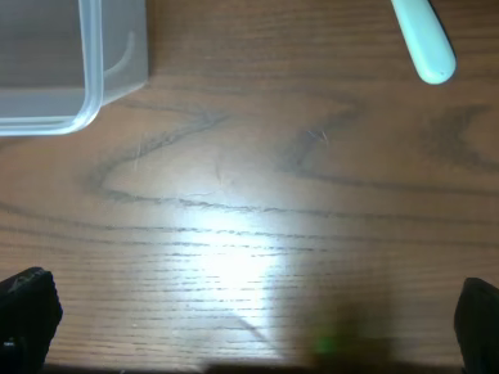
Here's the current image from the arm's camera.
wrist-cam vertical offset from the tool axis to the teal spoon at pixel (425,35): up by 3.5 centimetres
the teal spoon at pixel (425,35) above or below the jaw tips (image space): above
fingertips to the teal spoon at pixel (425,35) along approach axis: 17.4 centimetres
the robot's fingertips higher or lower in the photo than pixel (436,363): higher
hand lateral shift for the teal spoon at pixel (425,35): right by 9.9 centimetres
